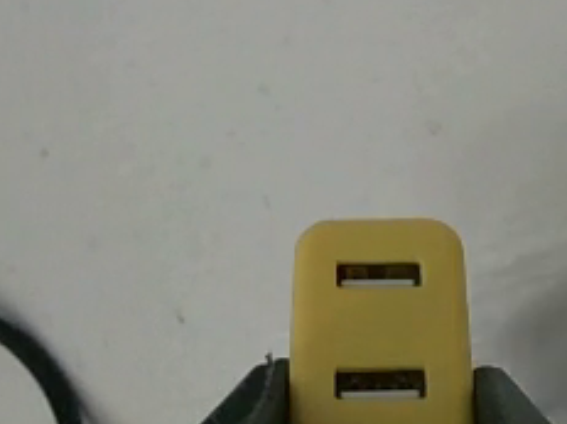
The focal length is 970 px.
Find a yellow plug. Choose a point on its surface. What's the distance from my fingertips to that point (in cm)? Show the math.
Where the fingertips would meet: pixel (383, 391), depth ≈ 14.9 cm
Yellow plug: pixel (381, 332), depth ≈ 13.0 cm
Ahead = object depth − fingertip depth = 13.0 − 14.9 = -1.9 cm
Right of the fingertips ≈ 0.0 cm
Down from the fingertips ≈ -1.0 cm
Straight-line distance = √(ahead² + right² + down²) = √((-1.9)² + 0.0² + (-1.0)²) = 2.1 cm
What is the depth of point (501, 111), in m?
0.204
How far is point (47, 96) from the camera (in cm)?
28.5
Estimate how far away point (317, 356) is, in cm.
12.9
